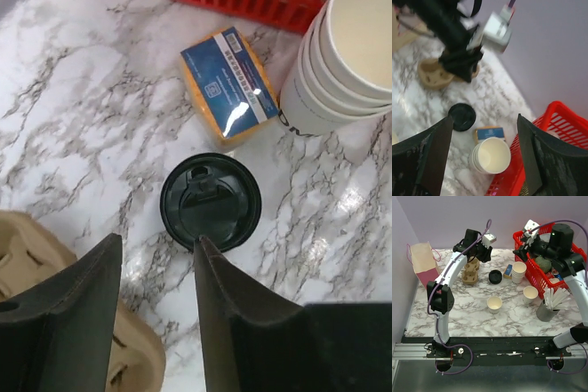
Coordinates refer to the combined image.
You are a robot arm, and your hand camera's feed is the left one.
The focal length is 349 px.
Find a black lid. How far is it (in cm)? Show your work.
Pixel: (209, 200)
Opposite edges: (160, 200), (261, 203)
Span in the image = sqrt((261 - 160)^2 + (203 - 200)^2) = 101 px
Actual span: about 9.3 cm
Distance from the camera = focal length * actual span / span in the image = 349 * 9.3 / 101 = 32.1 cm
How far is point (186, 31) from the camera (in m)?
0.383
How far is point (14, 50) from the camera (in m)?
0.380
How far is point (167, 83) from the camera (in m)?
0.377
